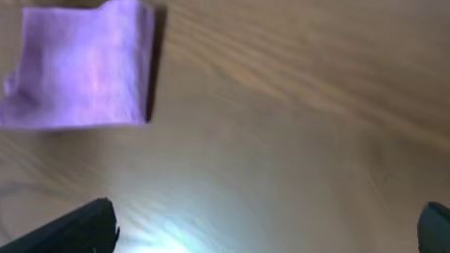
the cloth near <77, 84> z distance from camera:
331 millimeters
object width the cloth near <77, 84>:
147 millimeters
